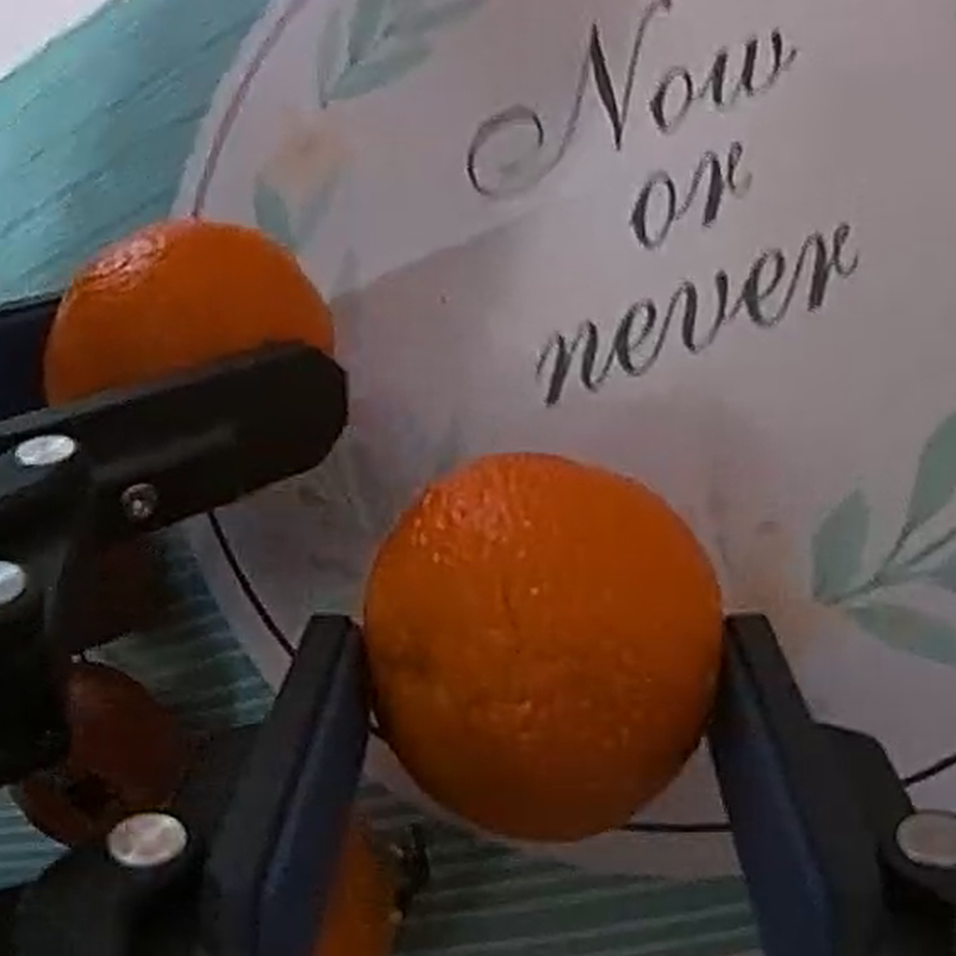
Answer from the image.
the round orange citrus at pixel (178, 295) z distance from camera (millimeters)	142
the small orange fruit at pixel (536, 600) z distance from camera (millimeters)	102
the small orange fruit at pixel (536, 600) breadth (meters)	0.038
